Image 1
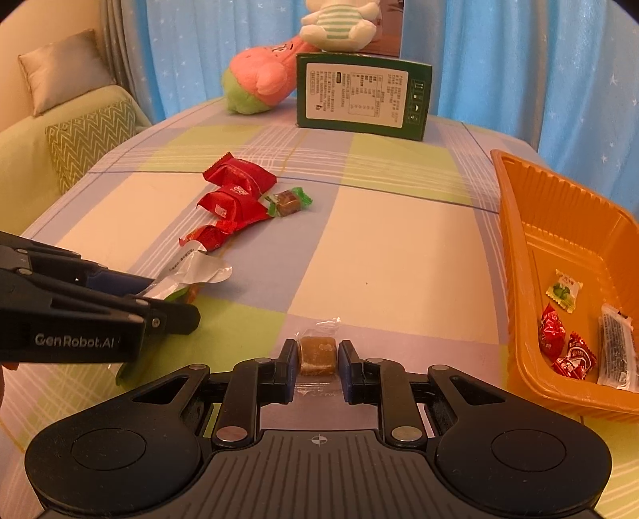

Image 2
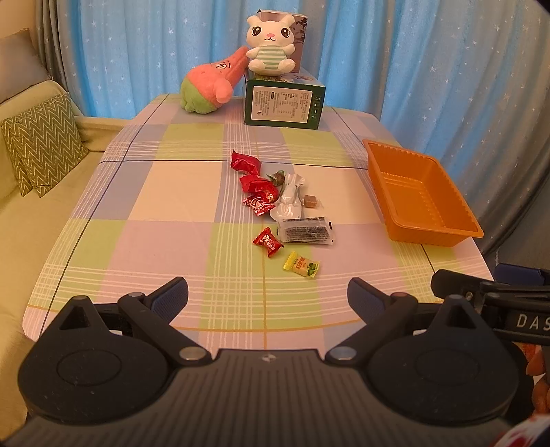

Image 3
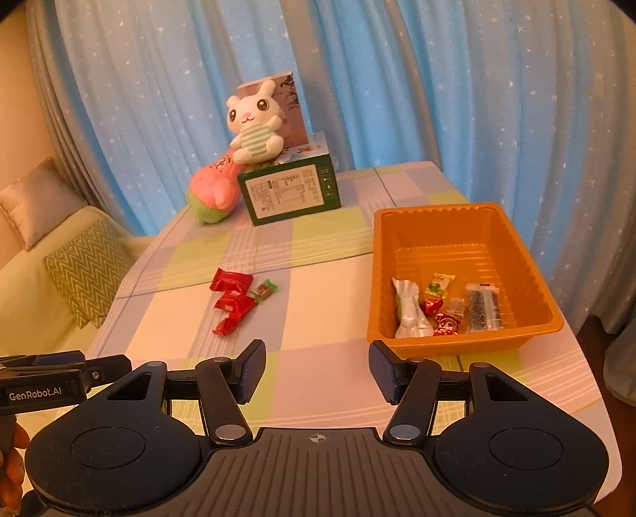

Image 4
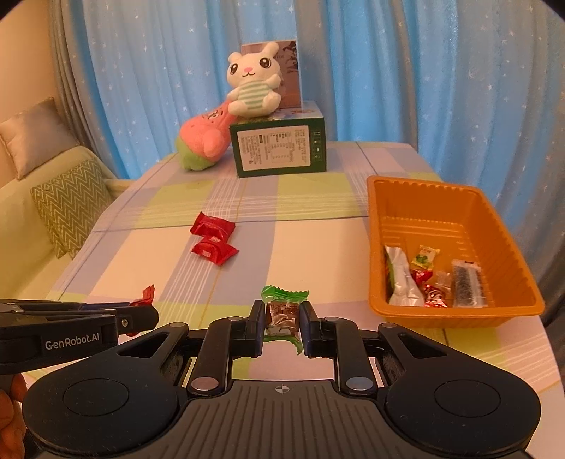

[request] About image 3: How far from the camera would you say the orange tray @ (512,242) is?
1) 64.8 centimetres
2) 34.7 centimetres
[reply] 2
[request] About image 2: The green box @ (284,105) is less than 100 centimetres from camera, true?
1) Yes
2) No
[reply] 1
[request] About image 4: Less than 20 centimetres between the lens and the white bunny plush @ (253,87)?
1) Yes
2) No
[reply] 2
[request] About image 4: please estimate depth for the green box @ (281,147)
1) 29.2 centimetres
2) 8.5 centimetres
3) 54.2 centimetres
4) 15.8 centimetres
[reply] 3
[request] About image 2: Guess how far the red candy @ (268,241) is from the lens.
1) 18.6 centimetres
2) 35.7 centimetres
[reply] 2
